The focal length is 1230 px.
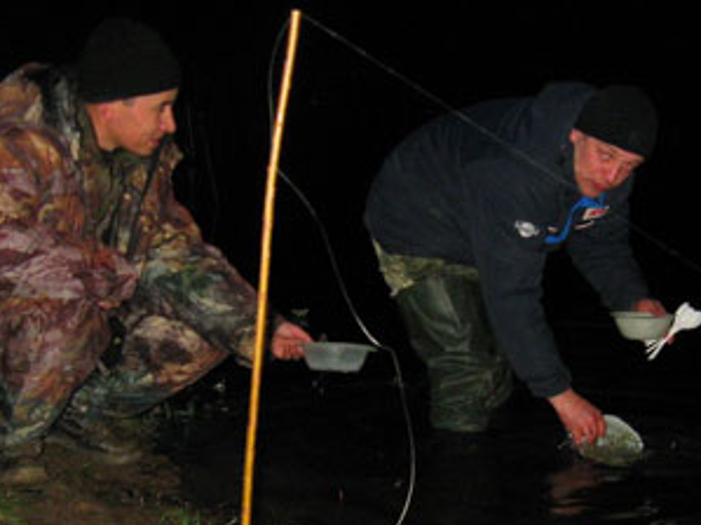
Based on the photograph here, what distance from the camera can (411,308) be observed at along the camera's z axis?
5200 mm

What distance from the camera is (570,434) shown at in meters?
4.67

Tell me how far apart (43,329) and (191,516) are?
2.41 ft

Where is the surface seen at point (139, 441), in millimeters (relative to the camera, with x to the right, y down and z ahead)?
(-807, 691, 4790)

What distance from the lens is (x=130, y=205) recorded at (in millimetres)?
4206

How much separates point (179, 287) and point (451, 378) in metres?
1.39

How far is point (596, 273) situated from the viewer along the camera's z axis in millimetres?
5006

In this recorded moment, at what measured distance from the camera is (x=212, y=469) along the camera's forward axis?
4.56m

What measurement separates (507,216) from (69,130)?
1.47 metres

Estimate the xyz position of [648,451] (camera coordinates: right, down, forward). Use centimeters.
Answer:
(121, 77, 491)

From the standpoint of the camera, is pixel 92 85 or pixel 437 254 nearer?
pixel 92 85

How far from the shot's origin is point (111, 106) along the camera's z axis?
386 cm

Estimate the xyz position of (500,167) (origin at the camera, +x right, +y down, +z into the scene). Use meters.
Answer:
(0.53, -0.33, 4.30)

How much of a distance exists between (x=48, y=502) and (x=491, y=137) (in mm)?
1958

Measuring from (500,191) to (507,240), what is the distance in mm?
175

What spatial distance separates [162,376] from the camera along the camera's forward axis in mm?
4415

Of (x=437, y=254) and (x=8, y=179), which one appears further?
(x=437, y=254)

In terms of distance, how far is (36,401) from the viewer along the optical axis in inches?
152

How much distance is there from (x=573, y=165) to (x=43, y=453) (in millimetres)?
2066

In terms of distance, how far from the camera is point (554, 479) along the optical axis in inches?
181
